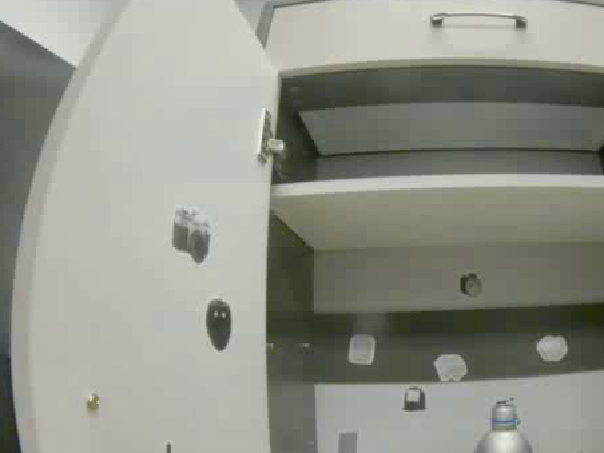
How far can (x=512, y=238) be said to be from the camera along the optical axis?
548mm

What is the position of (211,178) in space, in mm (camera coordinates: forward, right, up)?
(295, -64, 39)

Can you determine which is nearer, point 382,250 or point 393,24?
point 393,24

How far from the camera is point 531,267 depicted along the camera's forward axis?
556 millimetres

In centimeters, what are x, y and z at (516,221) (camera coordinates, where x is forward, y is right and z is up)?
(47.2, 25.7, 1.3)

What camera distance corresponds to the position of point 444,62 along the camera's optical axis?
41.8 centimetres

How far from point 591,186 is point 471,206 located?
0.133 metres

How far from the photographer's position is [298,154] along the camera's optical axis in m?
0.540

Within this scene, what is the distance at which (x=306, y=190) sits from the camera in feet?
1.386

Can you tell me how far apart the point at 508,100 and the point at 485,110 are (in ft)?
0.142

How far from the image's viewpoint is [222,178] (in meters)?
0.310

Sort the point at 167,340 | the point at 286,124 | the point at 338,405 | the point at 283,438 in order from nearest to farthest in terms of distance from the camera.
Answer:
the point at 167,340
the point at 283,438
the point at 286,124
the point at 338,405

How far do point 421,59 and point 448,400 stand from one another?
1.645 ft

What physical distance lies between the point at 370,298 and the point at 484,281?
0.553ft

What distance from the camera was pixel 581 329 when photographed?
504 millimetres

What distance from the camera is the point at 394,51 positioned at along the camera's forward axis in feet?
1.410

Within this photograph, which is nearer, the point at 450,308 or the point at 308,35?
the point at 308,35

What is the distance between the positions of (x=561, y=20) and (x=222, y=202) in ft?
1.525

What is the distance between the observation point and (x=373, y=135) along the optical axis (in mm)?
612

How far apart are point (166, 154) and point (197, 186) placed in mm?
39

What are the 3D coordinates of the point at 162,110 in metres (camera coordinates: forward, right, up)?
(0.235, -0.084, 0.079)

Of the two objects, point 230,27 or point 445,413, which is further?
point 445,413

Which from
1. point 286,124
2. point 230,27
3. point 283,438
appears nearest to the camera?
point 230,27
